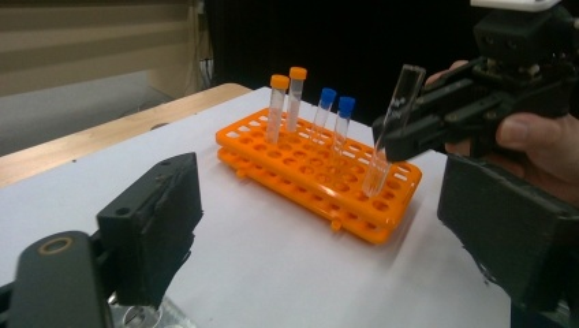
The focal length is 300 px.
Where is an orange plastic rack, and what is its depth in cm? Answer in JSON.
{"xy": [292, 166], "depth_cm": 34.9}
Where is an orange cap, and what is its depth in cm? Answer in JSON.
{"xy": [280, 79], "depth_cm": 33.9}
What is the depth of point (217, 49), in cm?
140.2
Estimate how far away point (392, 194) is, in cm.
32.2
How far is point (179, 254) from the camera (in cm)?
8.5
